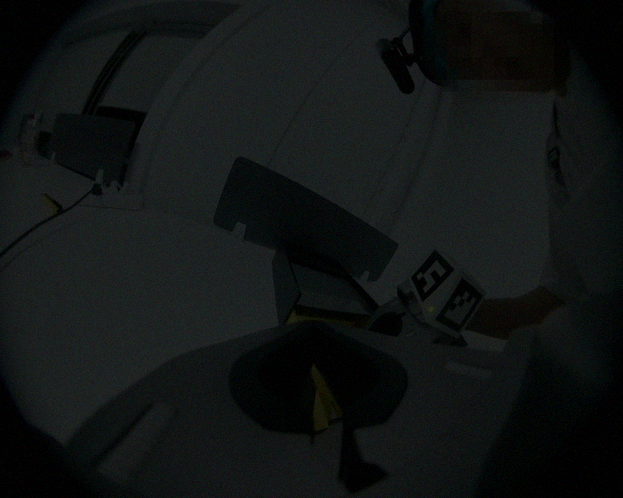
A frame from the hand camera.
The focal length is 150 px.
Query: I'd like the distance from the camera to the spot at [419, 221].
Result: The depth is 755 millimetres.
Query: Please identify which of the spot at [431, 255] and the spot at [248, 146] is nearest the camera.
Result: The spot at [431, 255].
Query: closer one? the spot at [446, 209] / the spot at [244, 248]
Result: Closer: the spot at [244, 248]
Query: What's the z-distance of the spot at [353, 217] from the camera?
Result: 562 millimetres from the camera.
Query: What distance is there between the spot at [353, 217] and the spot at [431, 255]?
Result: I get 424 millimetres.
